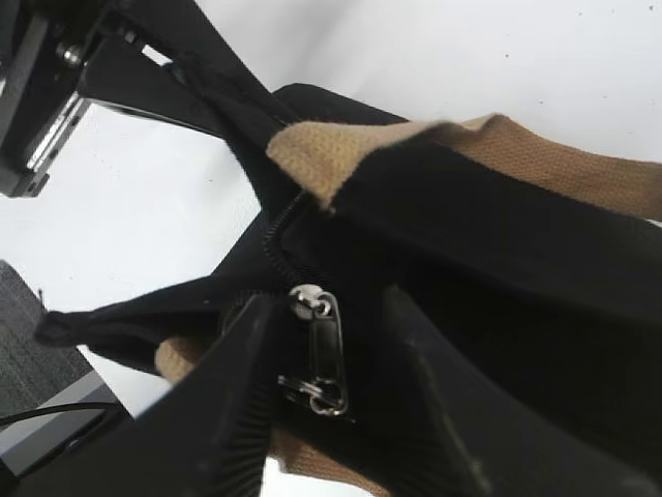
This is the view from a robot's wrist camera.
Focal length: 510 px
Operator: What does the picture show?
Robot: A close-up of a black and tan fabric item with a metal zip pull, lying on a white surface with dark gripper parts in view.
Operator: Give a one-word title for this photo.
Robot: Zipper
Operator: Does the black toothed track @ x=274, y=233 sit beyond the 20 centimetres mark from the camera?
Robot: No
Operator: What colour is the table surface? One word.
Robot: White
Operator: What depth would a depth sensor at the camera report for the spot at pixel x=313, y=426? Use cm. Digits only.
Robot: 13
